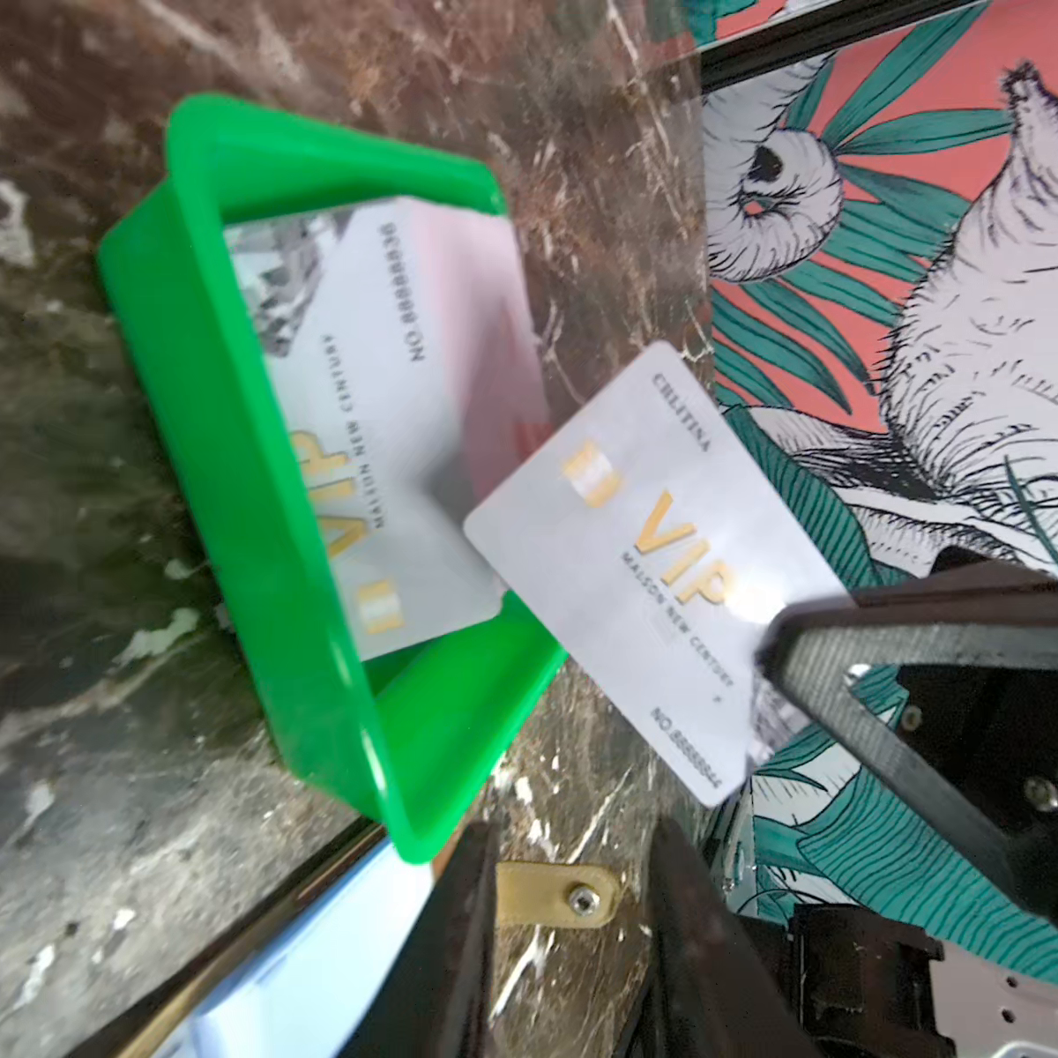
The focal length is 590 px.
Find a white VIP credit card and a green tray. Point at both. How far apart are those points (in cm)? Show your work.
White VIP credit card: pixel (640, 534), depth ≈ 12.4 cm
Green tray: pixel (464, 685), depth ≈ 16.9 cm
Offset across the image ≈ 6.1 cm
Depth offset = 16.9 - 12.4 = 4.5 cm
Straight-line distance = √(offset across the image² + depth offset²) = √(6.1² + 4.5²) = 7.6 cm
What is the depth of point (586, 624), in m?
0.127
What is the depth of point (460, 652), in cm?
18.4
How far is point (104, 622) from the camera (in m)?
0.107
